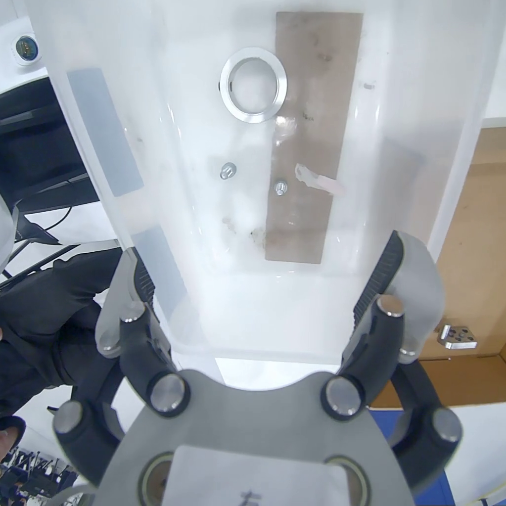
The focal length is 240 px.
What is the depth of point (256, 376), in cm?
40.7
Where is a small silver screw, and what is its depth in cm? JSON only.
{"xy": [228, 169], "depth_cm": 21.9}
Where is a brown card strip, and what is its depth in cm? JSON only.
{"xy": [316, 46], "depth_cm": 16.6}
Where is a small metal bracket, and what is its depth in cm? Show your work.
Position in the image: (454, 338)
Endpoints: (438, 336), (474, 336)
Span in pixels = 474 - 438 = 36 px
Actual span: about 4.5 cm
Distance from the camera = focal length * actual span / span in pixels = 240 * 4.5 / 36 = 30.0 cm
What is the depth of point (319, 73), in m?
0.175
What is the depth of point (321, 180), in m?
0.216
